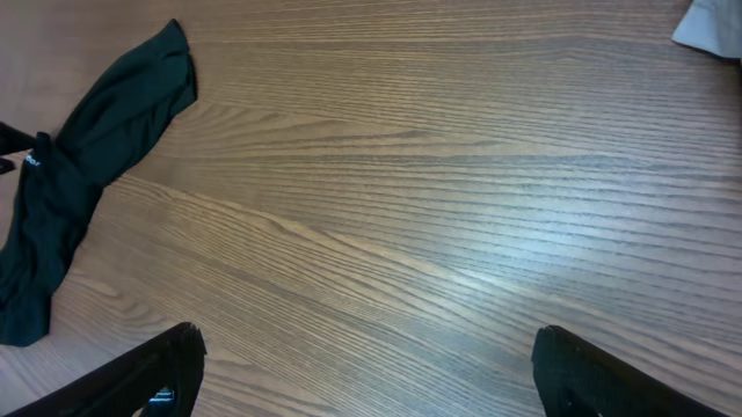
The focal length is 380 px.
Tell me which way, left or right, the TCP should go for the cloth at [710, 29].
With respect to the fingers, the cloth at [710, 29] is located on the right.

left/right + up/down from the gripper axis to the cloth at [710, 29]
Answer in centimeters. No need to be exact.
In the gripper's frame, pointing the fingers straight at the cloth at [710, 29] calls for a shift of 25 cm right and 8 cm up.

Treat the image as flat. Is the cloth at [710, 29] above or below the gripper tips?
In the image, the cloth at [710, 29] is above the gripper tips.

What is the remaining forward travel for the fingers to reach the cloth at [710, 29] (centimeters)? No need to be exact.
The axial distance from the jaws to the cloth at [710, 29] is 23 cm.

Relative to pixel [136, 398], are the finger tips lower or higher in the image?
The finger tips are higher in the image.

